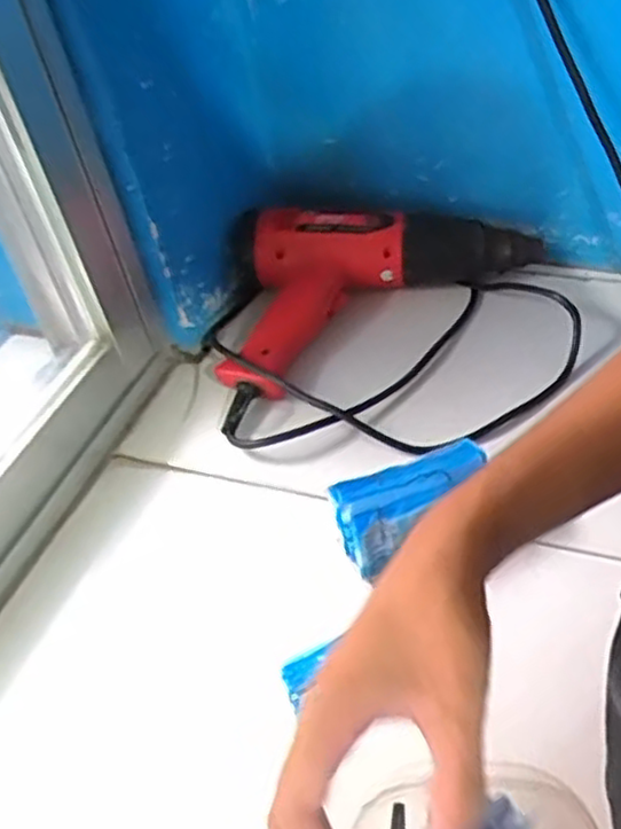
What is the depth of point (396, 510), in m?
0.521
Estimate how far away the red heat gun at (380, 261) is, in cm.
72.4
